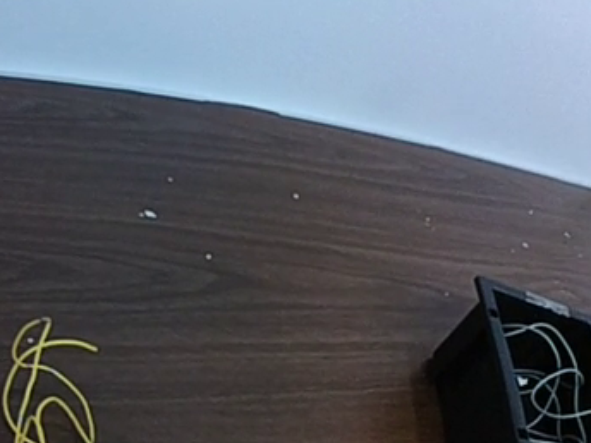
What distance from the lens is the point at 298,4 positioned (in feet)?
1.82

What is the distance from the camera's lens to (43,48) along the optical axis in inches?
19.91

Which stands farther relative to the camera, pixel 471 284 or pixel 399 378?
pixel 471 284

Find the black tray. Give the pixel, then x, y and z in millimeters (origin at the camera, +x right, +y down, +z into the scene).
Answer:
(473, 433), at (111, 129, 329)

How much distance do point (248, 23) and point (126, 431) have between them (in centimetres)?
41.5

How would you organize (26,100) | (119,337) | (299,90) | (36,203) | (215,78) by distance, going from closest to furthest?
(119,337), (36,203), (26,100), (215,78), (299,90)

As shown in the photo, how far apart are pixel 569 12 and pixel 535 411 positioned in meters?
0.51

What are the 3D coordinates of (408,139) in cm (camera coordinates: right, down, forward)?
(14.3, -10.5, 72.6)

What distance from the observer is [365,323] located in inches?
16.46

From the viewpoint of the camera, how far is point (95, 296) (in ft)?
1.12

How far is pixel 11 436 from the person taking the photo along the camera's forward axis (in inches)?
9.96

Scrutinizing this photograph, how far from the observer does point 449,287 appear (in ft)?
1.62

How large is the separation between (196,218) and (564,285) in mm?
403

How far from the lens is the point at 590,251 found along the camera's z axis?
679 mm

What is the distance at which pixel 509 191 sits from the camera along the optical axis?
695mm

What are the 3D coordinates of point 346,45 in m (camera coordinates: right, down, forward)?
(0.055, -0.190, 0.604)

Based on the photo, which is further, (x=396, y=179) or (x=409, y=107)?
(x=409, y=107)
